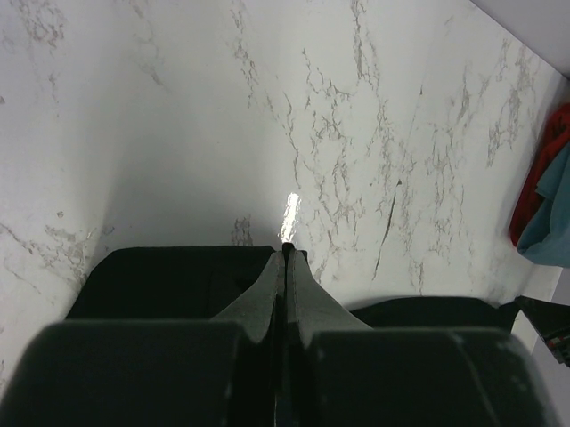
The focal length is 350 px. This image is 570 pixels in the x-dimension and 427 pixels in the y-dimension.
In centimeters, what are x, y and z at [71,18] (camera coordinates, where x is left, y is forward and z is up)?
(10.6, 16.8, 9.6)

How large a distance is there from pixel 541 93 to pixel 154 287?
0.491 m

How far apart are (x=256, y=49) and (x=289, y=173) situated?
3.39 inches

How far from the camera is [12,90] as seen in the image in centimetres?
16.3

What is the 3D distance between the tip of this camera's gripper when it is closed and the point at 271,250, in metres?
0.117

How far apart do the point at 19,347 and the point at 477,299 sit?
0.501m

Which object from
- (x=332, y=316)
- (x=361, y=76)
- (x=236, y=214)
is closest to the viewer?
(x=332, y=316)

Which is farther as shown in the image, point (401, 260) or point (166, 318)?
point (401, 260)

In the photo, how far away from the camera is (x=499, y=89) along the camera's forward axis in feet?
1.238

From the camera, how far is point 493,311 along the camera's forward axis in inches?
19.72

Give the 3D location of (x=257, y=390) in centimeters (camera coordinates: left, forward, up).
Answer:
(0.5, 5.5, -2.8)

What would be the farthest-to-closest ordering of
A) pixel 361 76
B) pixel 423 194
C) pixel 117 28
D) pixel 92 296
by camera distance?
pixel 423 194, pixel 361 76, pixel 92 296, pixel 117 28

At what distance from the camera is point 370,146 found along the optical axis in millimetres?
296

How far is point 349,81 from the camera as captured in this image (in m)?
0.267

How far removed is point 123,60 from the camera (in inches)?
7.24

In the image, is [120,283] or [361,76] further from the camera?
[361,76]

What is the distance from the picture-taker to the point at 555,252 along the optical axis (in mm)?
417

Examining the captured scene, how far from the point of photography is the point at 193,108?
0.688 ft

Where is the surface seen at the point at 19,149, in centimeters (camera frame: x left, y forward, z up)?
(13.3, 17.0, 3.3)

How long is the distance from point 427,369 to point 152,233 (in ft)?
0.686

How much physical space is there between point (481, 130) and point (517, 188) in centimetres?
13.4

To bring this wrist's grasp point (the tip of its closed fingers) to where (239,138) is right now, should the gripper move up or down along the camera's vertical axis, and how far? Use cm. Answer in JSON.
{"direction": "up", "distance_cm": 6.9}

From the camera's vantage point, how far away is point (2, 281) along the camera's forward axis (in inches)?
7.09

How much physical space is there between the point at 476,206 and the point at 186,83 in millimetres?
361

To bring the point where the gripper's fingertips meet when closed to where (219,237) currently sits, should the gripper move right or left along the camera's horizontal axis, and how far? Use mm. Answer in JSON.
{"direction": "left", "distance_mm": 47}

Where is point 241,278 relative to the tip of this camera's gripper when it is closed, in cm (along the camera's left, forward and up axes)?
(3.2, 9.5, -2.6)

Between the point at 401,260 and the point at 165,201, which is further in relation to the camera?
the point at 401,260
